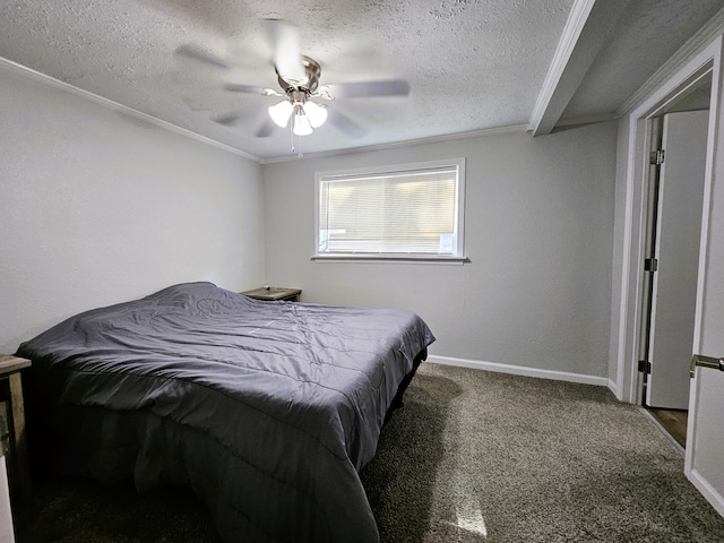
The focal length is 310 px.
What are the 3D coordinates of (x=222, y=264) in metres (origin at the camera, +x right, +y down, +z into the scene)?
(-1.55, -0.08, 3.50)

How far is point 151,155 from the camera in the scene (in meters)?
2.73

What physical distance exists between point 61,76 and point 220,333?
195cm

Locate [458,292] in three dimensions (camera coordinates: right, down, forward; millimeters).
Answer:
(990, 214, 3225)

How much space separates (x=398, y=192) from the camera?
3453 mm

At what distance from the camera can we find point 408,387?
9.12ft

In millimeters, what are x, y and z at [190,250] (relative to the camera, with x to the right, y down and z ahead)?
(-1704, -208, 3131)

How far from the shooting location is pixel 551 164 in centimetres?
283

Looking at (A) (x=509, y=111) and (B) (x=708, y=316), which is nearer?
(B) (x=708, y=316)

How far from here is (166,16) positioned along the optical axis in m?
1.50

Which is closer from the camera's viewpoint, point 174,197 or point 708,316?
point 708,316

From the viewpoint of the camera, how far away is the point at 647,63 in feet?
6.22

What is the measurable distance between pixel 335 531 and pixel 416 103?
2.63 meters

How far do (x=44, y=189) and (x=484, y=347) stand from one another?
3741 millimetres

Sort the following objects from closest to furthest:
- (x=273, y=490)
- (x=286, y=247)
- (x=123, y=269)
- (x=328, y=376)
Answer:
(x=273, y=490), (x=328, y=376), (x=123, y=269), (x=286, y=247)

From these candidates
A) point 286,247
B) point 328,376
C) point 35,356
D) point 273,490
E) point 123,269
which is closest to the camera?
point 273,490

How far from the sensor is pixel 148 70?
6.49 ft

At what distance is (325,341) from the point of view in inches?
75.1

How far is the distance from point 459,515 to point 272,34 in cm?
254

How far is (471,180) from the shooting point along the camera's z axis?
3.11 metres

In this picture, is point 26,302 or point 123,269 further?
point 123,269

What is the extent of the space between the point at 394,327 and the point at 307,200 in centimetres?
227

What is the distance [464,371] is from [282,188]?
9.87 ft
